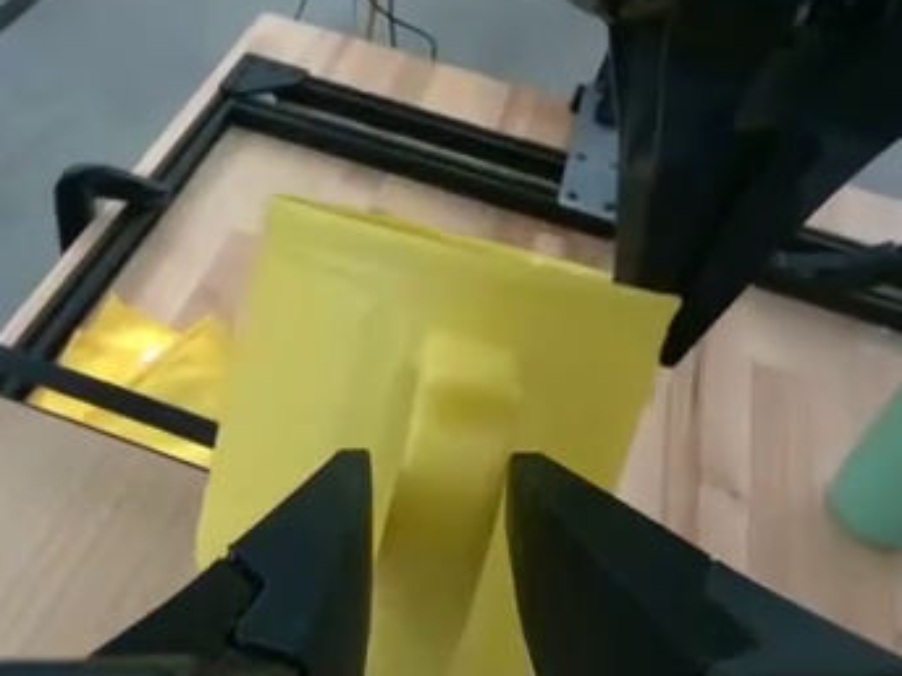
the yellow cloth seen at (447,352) less than 1 centimetre from the end effector fingertips
A) No
B) Yes
Answer: A) No
